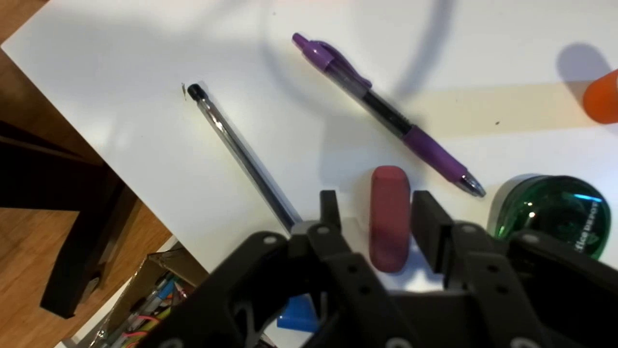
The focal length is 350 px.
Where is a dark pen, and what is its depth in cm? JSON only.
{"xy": [241, 154], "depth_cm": 20.9}
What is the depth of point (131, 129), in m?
0.216
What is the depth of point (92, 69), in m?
0.221
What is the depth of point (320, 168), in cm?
21.0
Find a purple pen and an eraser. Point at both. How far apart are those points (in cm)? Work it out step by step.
Purple pen: pixel (386, 113), depth ≈ 20.4 cm
Eraser: pixel (390, 217), depth ≈ 18.8 cm
Offset in the image plane ≈ 5.8 cm
Depth offset = 20.4 - 18.8 = 1.6 cm
Total distance = √(offset in the image plane² + depth offset²) = √(5.8² + 1.6²) = 6.0 cm
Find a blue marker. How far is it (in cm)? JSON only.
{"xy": [298, 313], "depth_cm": 18.6}
